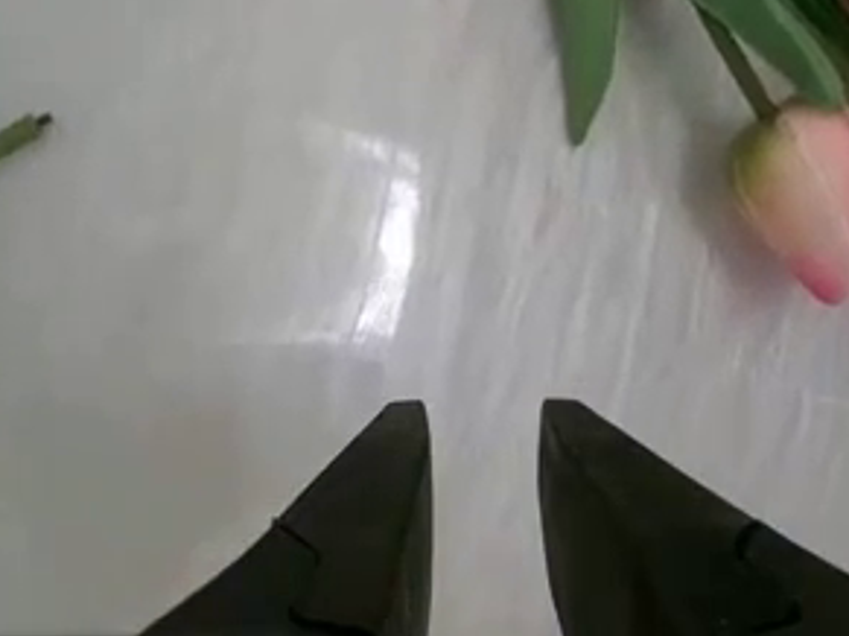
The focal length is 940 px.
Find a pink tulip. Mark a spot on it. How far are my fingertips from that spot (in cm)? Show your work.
Where the fingertips would meet: pixel (487, 446), depth ~ 10.9 cm
Pink tulip: pixel (812, 194), depth ~ 20.6 cm
Forward = object depth - fingertip depth = 20.6 - 10.9 = 9.7 cm
Right of the fingertips ~ 8.1 cm
Down from the fingertips ~ -3.9 cm
Distance = sqrt(forward**2 + right**2 + down**2) = sqrt(9.7**2 + 8.1**2 + (-3.9)**2) = 13.2 cm
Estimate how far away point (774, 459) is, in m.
0.233
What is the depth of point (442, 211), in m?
0.213
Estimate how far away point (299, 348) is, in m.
0.204
